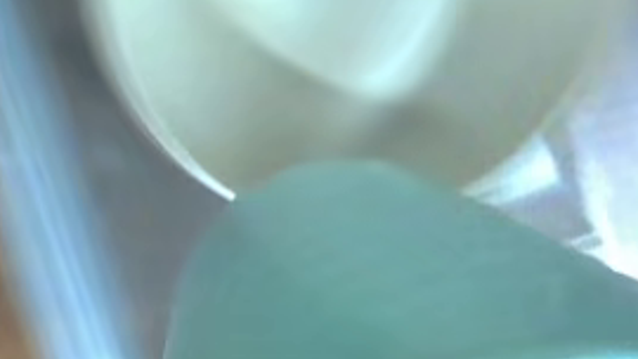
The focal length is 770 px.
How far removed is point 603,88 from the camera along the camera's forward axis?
0.406 meters

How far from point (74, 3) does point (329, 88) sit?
0.117 meters

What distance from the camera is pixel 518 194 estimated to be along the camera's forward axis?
1.298 feet

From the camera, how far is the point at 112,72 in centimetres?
33.3

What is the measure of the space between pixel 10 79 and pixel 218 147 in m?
0.102

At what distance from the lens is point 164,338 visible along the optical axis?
1.168ft

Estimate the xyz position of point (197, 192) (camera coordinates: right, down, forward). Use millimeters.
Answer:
(-57, 6, 351)

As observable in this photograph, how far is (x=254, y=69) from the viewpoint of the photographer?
324 millimetres

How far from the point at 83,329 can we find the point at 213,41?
0.146m

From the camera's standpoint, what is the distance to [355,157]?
32.5cm

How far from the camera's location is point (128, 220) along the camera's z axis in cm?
34.4

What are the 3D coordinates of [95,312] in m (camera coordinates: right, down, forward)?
(-0.104, 0.062, 0.345)

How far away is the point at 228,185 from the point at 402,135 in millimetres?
87

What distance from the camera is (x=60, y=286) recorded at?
0.338m

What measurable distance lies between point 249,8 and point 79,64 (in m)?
0.079

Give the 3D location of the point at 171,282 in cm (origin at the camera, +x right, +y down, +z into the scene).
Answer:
(-6.9, 4.8, 35.4)

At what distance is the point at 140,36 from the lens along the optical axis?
279 mm
